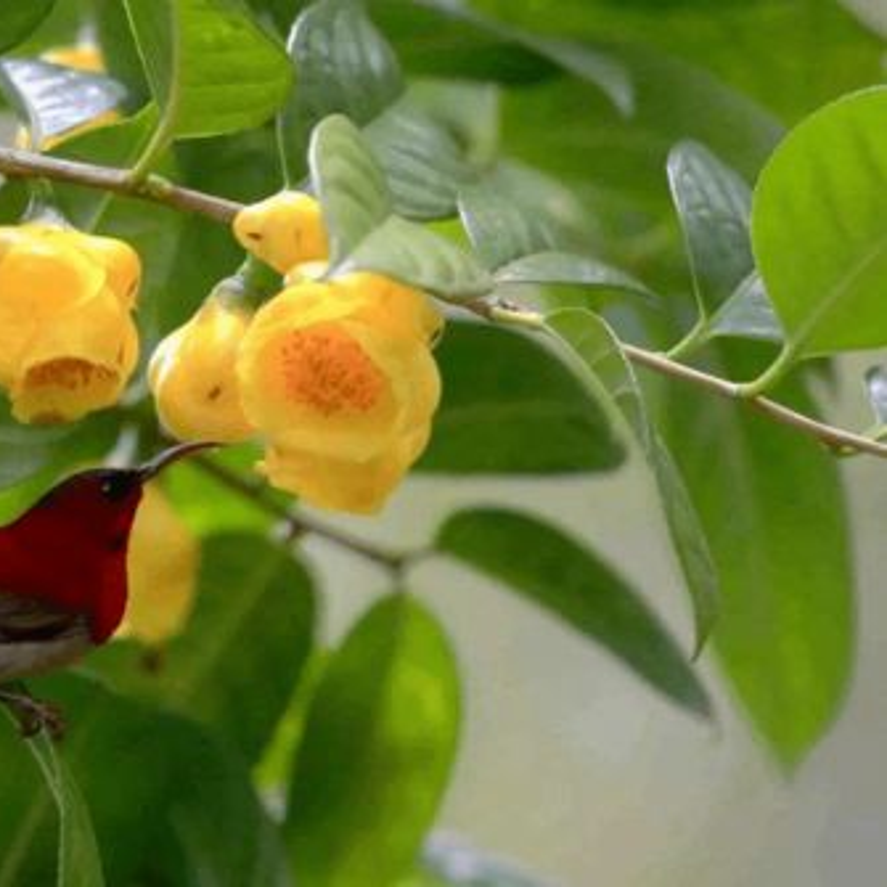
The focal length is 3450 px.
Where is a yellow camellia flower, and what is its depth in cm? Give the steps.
Location: (340, 387)
Edges: (332, 507), (350, 276)
Size in pixels = √((350 - 332)² + (507 - 276)²) = 232 px
Physical size ≈ 4.1 cm
Distance from the camera = focal length × physical size / size in pixels = 3450 × 4.1 / 232 = 61.0 cm
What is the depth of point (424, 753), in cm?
87.9
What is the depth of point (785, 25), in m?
0.903
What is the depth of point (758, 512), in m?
0.897
